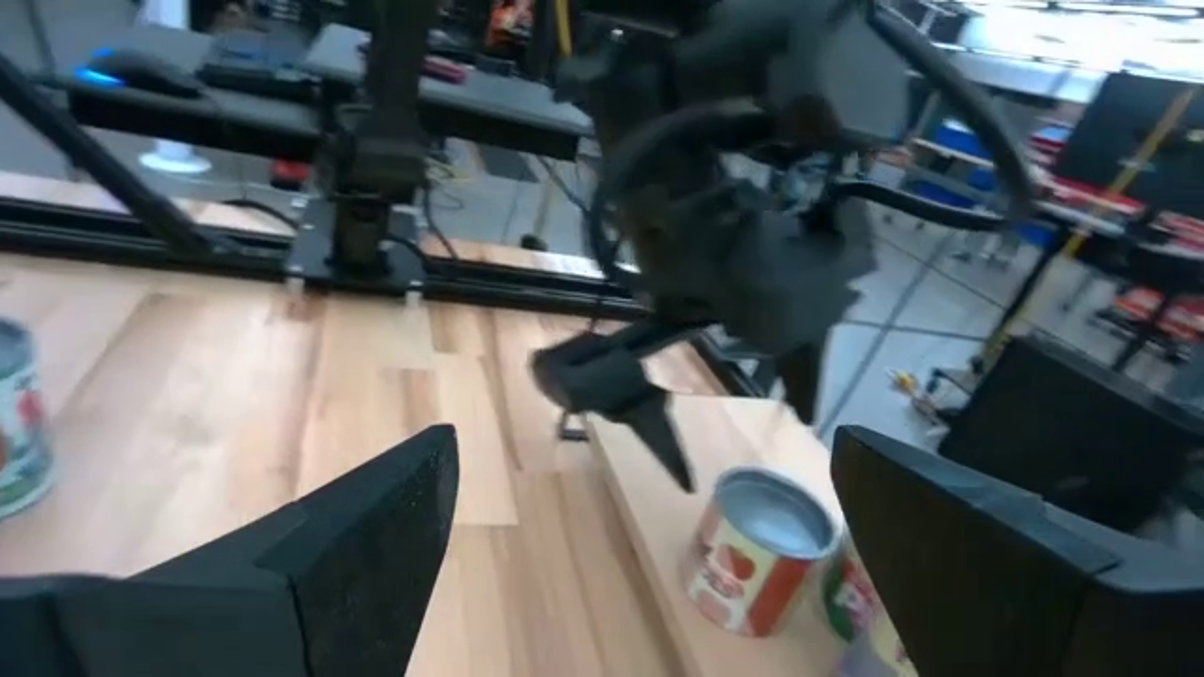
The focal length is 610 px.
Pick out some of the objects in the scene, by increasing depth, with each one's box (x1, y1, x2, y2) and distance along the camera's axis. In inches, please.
tin can: [685, 468, 839, 638], 11.5 in
tin can: [822, 540, 880, 641], 12.5 in
light wooden board: [0, 254, 683, 677], 16.0 in
black computer mouse: [88, 49, 205, 98], 31.1 in
black monitor: [1052, 73, 1204, 218], 87.4 in

